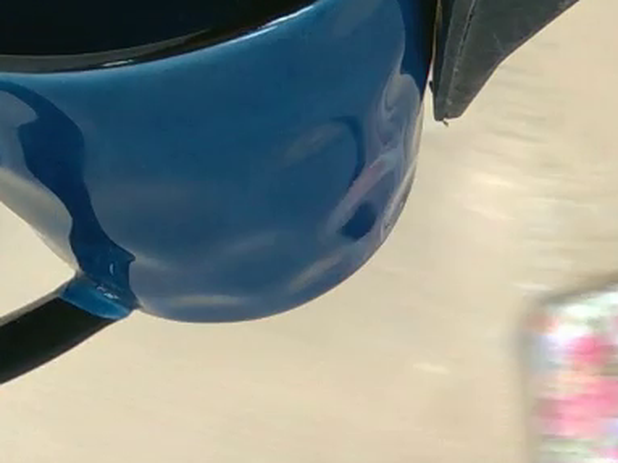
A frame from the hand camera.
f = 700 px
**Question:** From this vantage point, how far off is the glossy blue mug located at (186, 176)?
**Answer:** Estimated at 9.6 cm.

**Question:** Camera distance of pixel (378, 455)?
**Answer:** 45.0 cm or so.

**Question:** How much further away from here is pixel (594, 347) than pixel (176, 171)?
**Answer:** Something like 36.5 cm.

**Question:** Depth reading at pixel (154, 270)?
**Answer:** Somewhere near 11.9 cm.

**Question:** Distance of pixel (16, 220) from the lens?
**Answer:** Maybe 39.3 cm.

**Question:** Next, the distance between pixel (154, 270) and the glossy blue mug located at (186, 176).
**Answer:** approx 2.8 cm

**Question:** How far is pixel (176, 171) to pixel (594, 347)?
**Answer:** The distance is about 43.0 cm.

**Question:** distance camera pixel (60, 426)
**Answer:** Somewhere near 41.5 cm.

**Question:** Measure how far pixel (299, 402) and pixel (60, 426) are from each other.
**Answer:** Somewhere around 13.3 cm.

